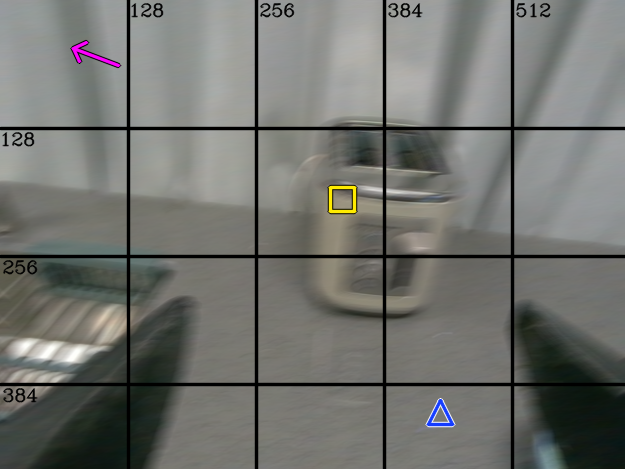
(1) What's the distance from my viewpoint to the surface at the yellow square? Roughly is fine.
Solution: The camera is 40 centimeters from the surface at the yellow square.
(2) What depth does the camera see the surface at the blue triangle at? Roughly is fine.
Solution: The depth is 39 centimeters.
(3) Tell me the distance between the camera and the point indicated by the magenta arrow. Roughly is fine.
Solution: The depth is 58 centimeters.
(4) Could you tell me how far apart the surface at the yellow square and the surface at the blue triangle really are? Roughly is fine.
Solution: Looks like 24 centimeters.
